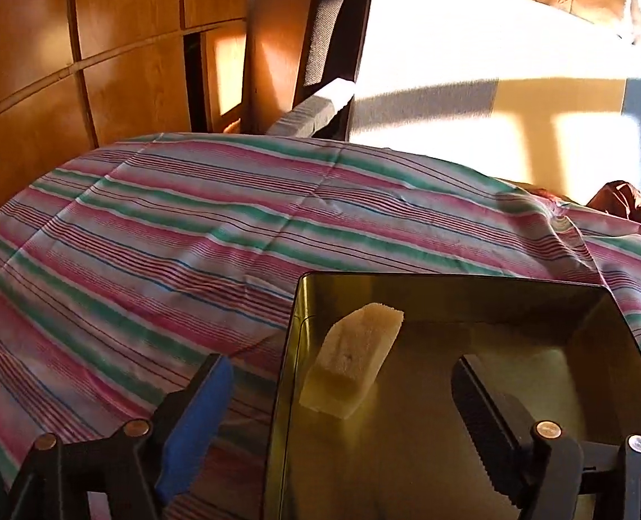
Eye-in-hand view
Question: Estimate depth: the shiny gold rectangular tin box at [618, 320].
Answer: 20.8 centimeters.

Question: Which is closest to the camera between the small pale-yellow sponge block at [355, 366] and the point at [492, 101]?
Answer: The small pale-yellow sponge block at [355, 366].

Question: Which sits closer to the camera, the point at [532, 174] or the point at [547, 396], in this frame?
Answer: The point at [547, 396].

Question: The shiny gold rectangular tin box at [618, 320] to the small pale-yellow sponge block at [355, 366], how far?
Answer: 23.5 centimeters.

Question: What's the camera's distance to the point at [626, 242]?
Answer: 33.1 centimeters.

